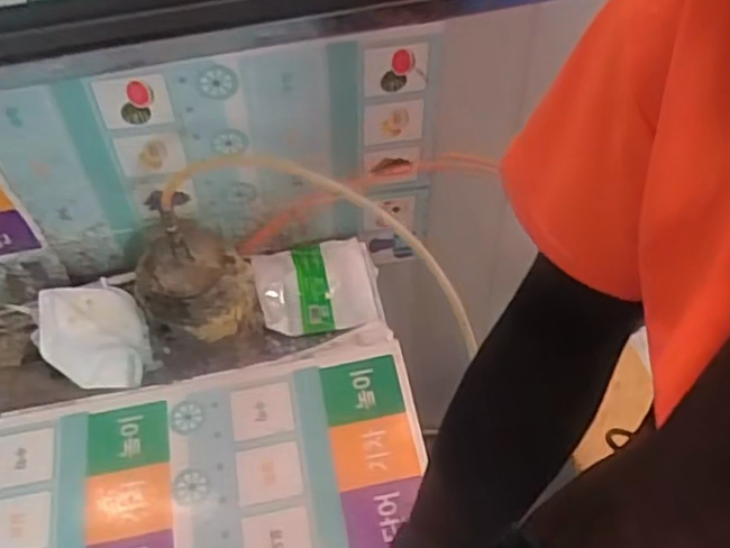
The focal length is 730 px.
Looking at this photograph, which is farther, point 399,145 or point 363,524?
point 399,145

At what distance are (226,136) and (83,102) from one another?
5.68 inches

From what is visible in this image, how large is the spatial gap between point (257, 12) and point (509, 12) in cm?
26.0

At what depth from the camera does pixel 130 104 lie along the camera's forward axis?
724mm

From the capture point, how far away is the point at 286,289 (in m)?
0.908

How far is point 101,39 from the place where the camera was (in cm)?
67.1

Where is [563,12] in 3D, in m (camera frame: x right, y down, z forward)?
(0.209, -0.275, 0.766)

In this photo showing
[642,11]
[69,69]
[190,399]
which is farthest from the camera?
[190,399]

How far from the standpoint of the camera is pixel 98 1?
2.098 feet

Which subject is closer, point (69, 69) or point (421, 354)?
point (69, 69)

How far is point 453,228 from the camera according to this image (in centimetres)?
103.2

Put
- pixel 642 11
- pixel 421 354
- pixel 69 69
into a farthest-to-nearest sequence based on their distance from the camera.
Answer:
pixel 421 354, pixel 69 69, pixel 642 11

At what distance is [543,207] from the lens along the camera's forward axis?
1.277 feet

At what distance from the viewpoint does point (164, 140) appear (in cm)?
77.0

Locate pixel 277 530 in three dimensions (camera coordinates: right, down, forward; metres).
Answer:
(-0.088, 0.260, 0.748)

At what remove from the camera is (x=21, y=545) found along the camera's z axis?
29.48 inches

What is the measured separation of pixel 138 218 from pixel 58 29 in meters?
0.254

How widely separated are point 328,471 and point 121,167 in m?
0.391

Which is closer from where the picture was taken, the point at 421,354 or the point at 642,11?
the point at 642,11

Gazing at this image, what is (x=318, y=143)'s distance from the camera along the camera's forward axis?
0.824m

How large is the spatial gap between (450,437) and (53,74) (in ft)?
1.604

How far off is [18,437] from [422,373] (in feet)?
1.865

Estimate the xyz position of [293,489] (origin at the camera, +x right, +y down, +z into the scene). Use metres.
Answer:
(-0.074, 0.225, 0.770)
